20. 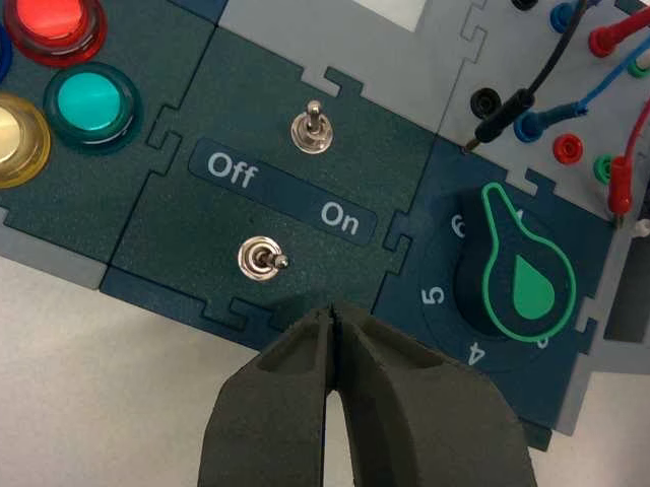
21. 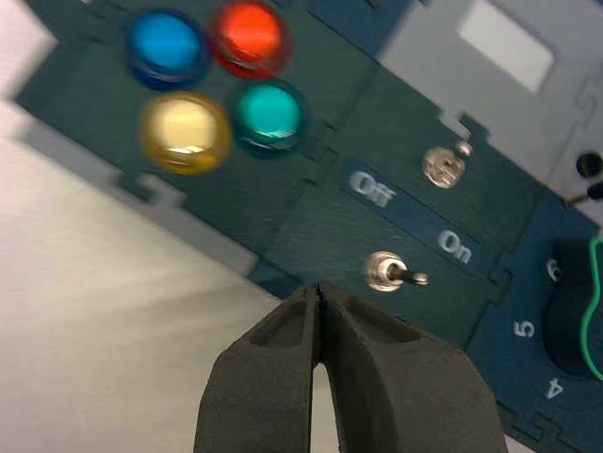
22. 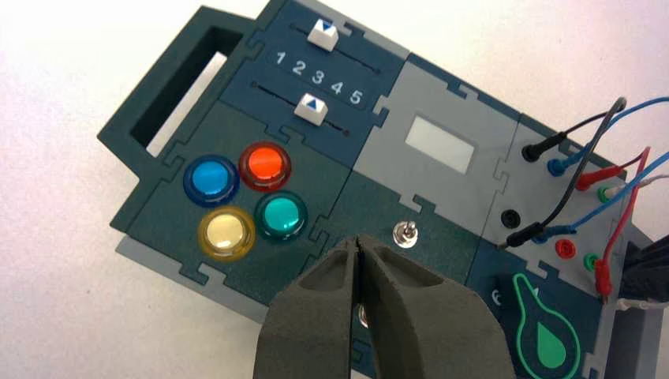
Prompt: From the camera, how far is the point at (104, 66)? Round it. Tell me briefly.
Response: About 0.30 meters from the camera.

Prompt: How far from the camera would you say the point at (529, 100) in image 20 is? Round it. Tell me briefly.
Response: Close to 0.15 meters.

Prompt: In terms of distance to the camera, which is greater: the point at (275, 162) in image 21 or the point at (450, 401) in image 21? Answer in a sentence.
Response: I'd go with the point at (275, 162) in image 21.

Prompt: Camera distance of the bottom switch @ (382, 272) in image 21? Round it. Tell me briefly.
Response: Close to 0.18 meters.

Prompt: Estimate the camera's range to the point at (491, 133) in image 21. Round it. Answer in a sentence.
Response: The point at (491, 133) in image 21 sits about 0.19 meters away.

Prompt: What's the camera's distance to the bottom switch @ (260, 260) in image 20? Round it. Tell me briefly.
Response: About 0.17 meters from the camera.

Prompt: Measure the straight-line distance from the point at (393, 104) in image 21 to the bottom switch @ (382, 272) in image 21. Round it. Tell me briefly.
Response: 0.07 meters or so.

